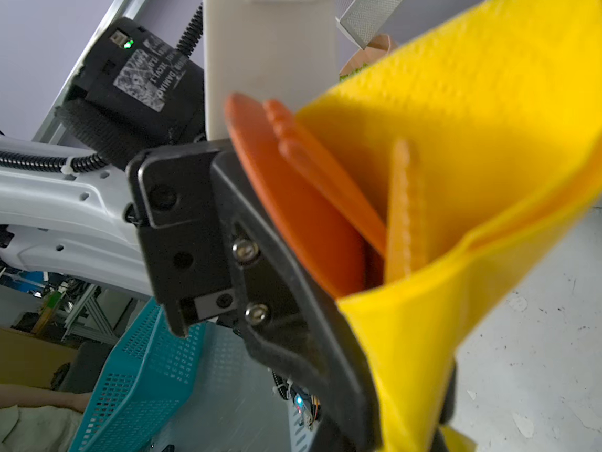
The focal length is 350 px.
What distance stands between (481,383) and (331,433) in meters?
0.260

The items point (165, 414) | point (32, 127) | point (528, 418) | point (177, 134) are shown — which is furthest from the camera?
point (165, 414)

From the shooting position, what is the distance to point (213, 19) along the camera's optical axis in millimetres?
106

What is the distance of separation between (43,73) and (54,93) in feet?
0.090

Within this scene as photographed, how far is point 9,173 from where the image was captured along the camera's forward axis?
0.311m

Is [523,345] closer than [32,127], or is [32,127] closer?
[523,345]

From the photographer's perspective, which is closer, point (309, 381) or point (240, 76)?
point (309, 381)

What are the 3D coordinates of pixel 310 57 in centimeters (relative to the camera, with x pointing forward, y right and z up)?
(11.8, 0.4, 5.4)

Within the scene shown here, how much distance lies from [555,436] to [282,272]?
25.4 centimetres

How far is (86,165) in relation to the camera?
0.299 m

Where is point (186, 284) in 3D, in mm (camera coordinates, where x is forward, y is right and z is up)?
(133, -37, -18)

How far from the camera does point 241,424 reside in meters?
0.555

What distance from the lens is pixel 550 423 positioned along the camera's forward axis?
225 mm

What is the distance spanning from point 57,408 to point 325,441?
1751mm

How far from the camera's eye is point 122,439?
0.755m

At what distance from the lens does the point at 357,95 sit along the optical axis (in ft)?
0.190

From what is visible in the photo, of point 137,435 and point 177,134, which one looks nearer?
point 177,134

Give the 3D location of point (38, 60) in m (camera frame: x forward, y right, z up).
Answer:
(0.572, -0.366, 0.224)

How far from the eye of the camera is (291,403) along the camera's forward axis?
1.565 feet

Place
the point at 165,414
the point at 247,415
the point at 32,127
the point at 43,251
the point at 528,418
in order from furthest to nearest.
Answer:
the point at 165,414 → the point at 32,127 → the point at 247,415 → the point at 43,251 → the point at 528,418

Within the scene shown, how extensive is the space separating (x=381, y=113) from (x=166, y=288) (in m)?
0.102

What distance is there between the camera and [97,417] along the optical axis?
896 mm

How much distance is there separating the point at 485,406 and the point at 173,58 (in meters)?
0.309
